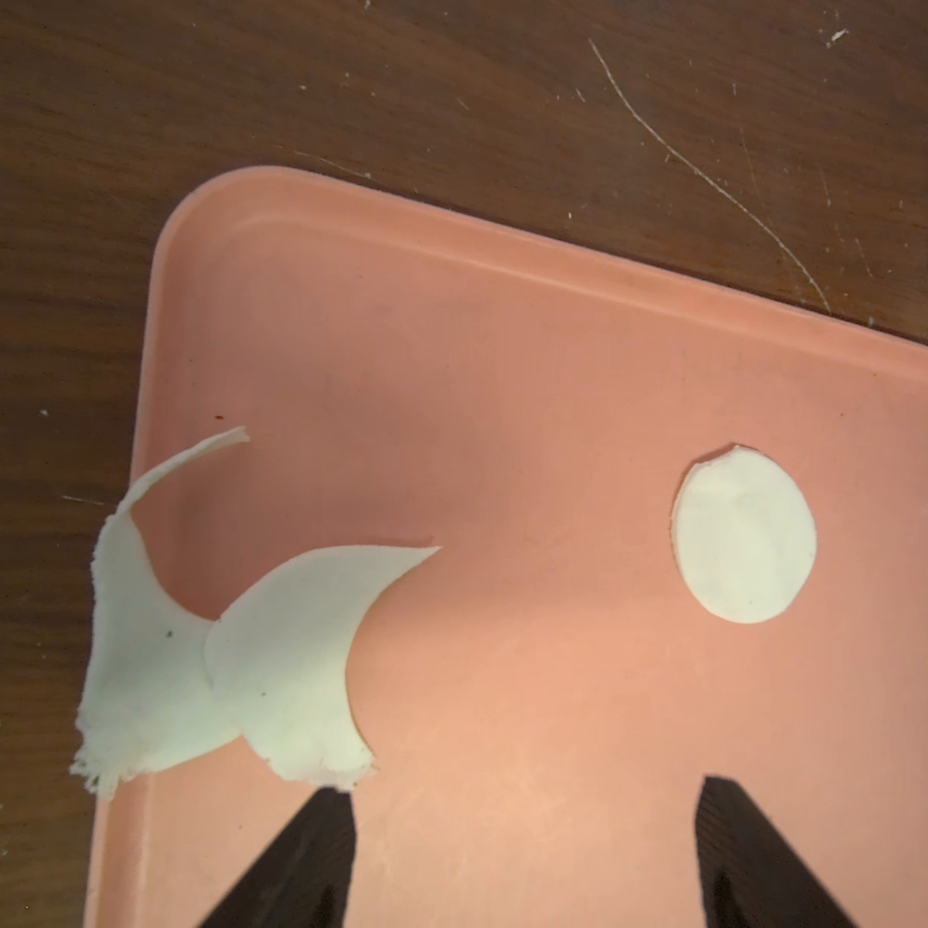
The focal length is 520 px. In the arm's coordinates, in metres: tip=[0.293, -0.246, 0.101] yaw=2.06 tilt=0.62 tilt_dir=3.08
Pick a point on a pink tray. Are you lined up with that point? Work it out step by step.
Pink tray: pixel (560, 338)
Where the gripper would land if lowered vertically: (413, 670)
Error right in the picture ≈ 0.053 m
Error up in the picture ≈ 0.109 m
Picture right, in the arm's axes = (cos(yaw), sin(yaw)) = (cos(2.06), sin(2.06)) = (-0.470, 0.883)
Picture up, in the arm's axes = (-sin(yaw), cos(yaw)) = (-0.883, -0.470)
Move = error right × picture right + error up × picture up = 0.053 × (-0.470, 0.883) + 0.109 × (-0.883, -0.470) = (-0.121, -0.004) m
Goal = tip + move = (0.293, -0.246) + (-0.121, -0.004) = (0.172, -0.250) m
Length of the move = √((-0.121)² + (-0.004)²) = 0.121 m
Lined up (within 0.02 m)? 0.121 ≥ 0.02, so no
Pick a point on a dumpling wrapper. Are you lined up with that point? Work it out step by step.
Dumpling wrapper: pixel (745, 539)
Where the gripper would land if lowered vertically: (413, 670)
Error right in the picture ≈ 0.135 m
Error up in the picture ≈ 0.039 m
Picture right, in the arm's axes = (cos(yaw), sin(yaw)) = (cos(2.06), sin(2.06)) = (-0.470, 0.883)
Picture up, in the arm's axes = (-sin(yaw), cos(yaw)) = (-0.883, -0.470)
Move = error right × picture right + error up × picture up = 0.135 × (-0.470, 0.883) + 0.039 × (-0.883, -0.470) = (-0.098, 0.101) m
Goal = tip + move = (0.293, -0.246) + (-0.098, 0.101) = (0.195, -0.145) m
Length of the move = √((-0.098)² + 0.101²) = 0.141 m
Lined up (within 0.02 m)? 0.141 ≥ 0.02, so no
